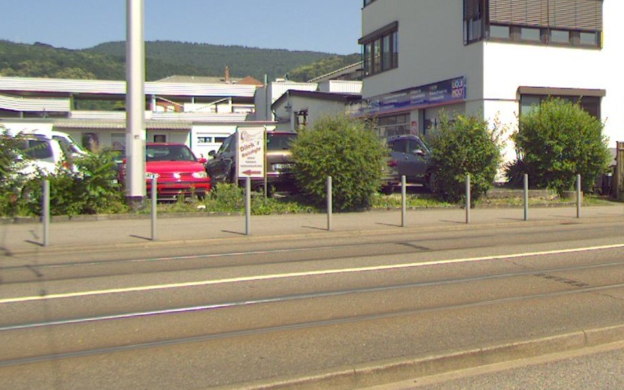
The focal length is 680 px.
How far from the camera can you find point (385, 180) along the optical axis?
680 inches

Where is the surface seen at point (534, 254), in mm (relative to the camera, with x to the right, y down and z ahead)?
(2861, 741, 8465)

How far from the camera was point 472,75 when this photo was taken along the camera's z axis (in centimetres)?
2262

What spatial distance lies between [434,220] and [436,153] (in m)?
4.05

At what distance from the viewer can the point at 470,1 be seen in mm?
22389

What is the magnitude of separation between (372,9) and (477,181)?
17.8 meters

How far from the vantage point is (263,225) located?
38.7ft

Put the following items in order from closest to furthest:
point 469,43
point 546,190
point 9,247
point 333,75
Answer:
point 9,247, point 546,190, point 469,43, point 333,75

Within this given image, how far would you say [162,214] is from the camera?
44.5ft

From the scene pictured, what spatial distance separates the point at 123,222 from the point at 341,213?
4.04 meters

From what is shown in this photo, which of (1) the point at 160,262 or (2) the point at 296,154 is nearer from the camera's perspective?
(1) the point at 160,262

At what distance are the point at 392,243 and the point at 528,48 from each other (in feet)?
49.8

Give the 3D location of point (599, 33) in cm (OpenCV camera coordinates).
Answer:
(1049, -565, 2331)

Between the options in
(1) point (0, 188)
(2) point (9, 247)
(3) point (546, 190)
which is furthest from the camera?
(3) point (546, 190)

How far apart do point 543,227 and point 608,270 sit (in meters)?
4.60

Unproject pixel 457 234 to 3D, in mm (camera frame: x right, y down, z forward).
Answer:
(2371, 623, 10885)

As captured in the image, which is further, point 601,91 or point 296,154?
point 601,91

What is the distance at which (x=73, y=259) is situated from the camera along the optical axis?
888cm

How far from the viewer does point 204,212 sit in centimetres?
1395

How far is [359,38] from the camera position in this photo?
34.2 meters

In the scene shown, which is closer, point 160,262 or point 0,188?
point 160,262

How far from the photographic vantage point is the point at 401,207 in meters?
14.9

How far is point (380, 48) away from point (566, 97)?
426 inches
